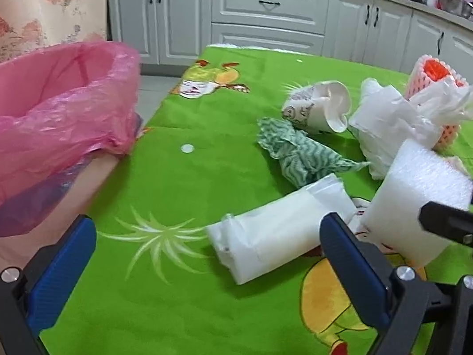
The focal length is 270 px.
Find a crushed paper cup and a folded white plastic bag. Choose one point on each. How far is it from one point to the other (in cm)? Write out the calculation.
Crushed paper cup: at (320, 106), depth ≈ 23.0 cm
Folded white plastic bag: at (279, 225), depth ≈ 15.0 cm
Offset across the image ≈ 10.0 cm
Depth offset = 23.0 - 15.0 = 8.0 cm
Straight-line distance = sqrt(offset across the image^2 + depth offset^2) = sqrt(10.0^2 + 8.0^2) = 12.8 cm
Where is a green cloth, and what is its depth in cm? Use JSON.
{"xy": [298, 150], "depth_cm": 20.3}
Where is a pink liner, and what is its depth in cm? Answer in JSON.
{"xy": [32, 133], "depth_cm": 13.2}
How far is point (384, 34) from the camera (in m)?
1.38
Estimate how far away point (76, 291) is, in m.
0.14
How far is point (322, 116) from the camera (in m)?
0.23
